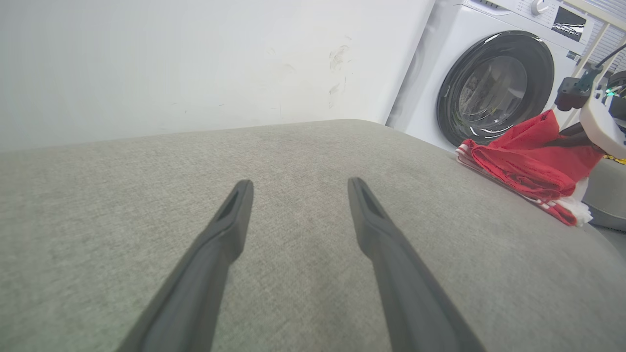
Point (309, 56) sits 60.9 centimetres from the camera.
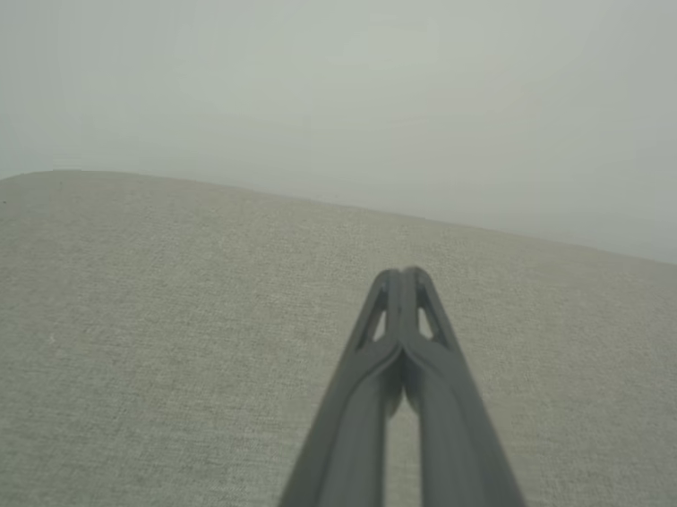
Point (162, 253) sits 36.1 centimetres from the camera.
